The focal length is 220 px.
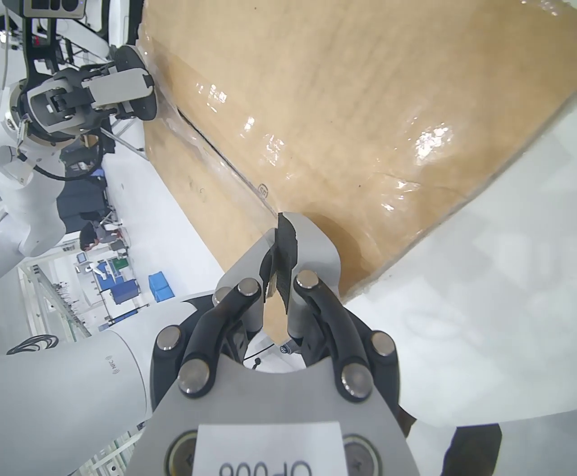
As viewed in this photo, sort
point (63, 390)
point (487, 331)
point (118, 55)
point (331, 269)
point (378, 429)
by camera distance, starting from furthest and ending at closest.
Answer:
point (63, 390)
point (487, 331)
point (118, 55)
point (331, 269)
point (378, 429)

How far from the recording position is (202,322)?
0.231ft

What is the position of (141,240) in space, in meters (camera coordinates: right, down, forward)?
(-2.245, 0.202, 3.405)

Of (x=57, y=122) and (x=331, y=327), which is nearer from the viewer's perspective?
(x=331, y=327)

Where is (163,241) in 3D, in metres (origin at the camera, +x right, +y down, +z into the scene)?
(-1.526, 0.179, 2.753)

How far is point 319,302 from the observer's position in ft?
0.252

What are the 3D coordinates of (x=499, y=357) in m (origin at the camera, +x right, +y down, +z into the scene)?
(0.225, 0.133, 0.196)

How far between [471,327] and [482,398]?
0.100 m

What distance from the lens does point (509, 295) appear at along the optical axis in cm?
17.8

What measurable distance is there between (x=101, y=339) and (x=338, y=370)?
1.903ft

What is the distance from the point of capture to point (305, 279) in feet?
0.277

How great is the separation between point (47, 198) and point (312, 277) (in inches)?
19.34

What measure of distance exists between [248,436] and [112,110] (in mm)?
247

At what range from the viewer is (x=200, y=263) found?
2144 millimetres

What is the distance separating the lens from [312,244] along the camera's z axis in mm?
99

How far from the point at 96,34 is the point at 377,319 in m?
2.281

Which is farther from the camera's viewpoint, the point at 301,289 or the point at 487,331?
the point at 487,331

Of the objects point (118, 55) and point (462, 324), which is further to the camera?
point (462, 324)

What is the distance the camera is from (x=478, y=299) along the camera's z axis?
0.199m

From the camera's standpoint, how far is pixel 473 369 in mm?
219

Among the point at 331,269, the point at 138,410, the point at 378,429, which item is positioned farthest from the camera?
the point at 138,410

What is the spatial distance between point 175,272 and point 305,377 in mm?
3036

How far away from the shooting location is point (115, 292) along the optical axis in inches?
157.38
